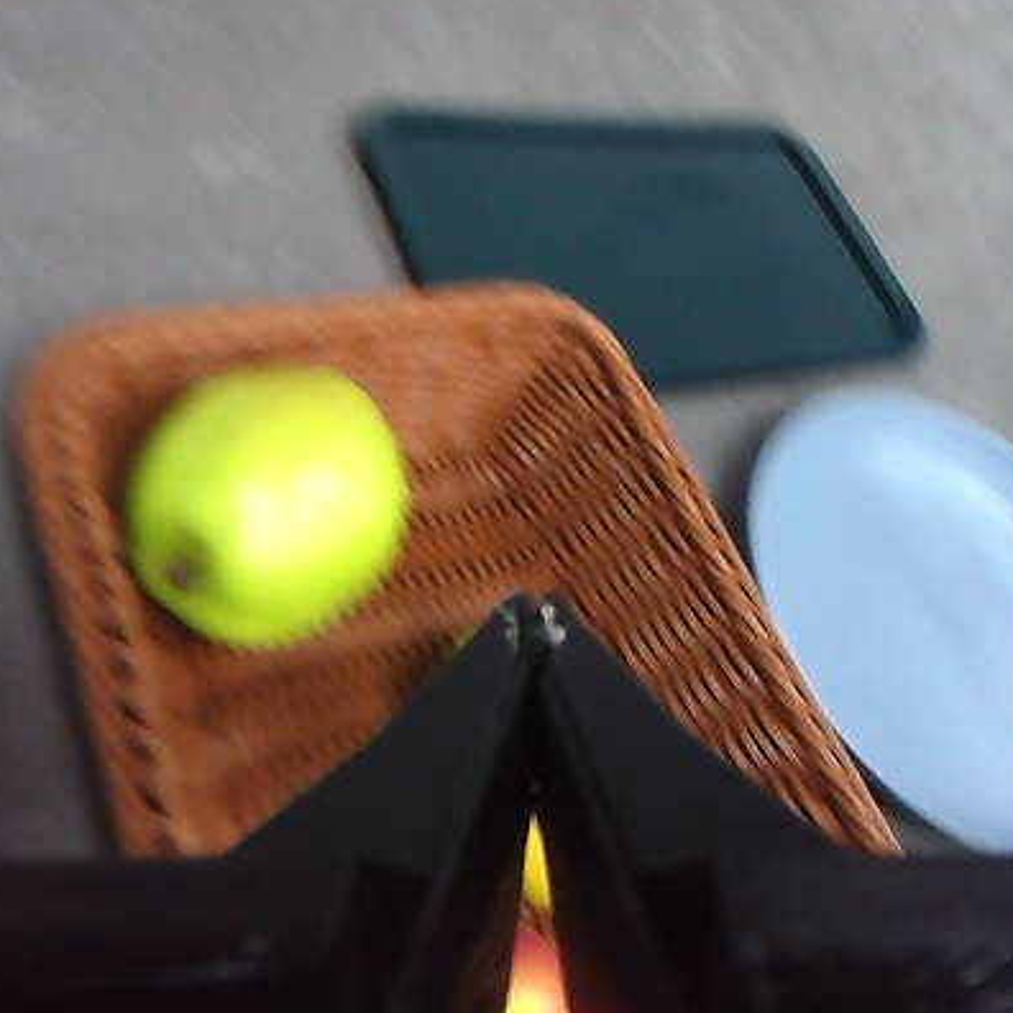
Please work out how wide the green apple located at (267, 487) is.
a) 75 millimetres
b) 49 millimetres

a

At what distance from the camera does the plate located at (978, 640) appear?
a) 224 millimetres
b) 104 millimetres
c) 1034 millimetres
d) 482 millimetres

d

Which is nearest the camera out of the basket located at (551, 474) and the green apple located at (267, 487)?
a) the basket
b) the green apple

b

